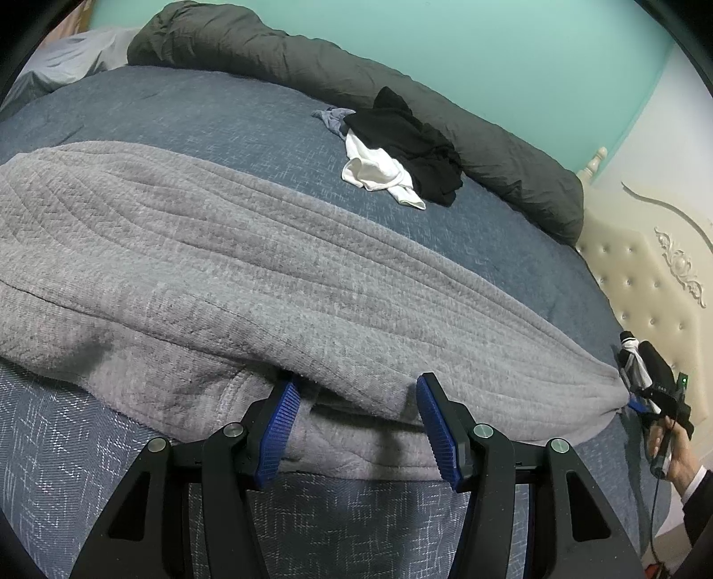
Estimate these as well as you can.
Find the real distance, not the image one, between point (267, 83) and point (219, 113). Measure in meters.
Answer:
0.344 m
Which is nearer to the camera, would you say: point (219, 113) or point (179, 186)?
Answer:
point (179, 186)
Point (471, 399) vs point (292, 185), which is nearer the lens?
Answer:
point (471, 399)
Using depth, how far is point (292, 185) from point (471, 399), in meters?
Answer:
0.262 m
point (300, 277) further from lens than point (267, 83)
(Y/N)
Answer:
N
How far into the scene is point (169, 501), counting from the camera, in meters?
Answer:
0.045 m
